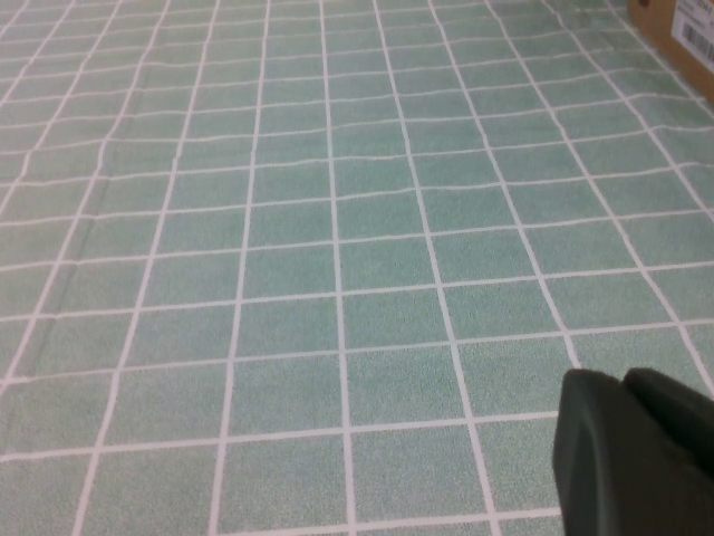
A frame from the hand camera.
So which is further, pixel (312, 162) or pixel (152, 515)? pixel (312, 162)
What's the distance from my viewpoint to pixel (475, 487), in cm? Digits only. 25.1
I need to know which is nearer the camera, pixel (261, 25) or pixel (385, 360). pixel (385, 360)
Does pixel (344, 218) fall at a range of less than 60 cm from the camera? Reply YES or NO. YES
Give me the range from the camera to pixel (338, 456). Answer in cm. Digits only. 26.5
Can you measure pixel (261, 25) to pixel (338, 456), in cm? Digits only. 46.1
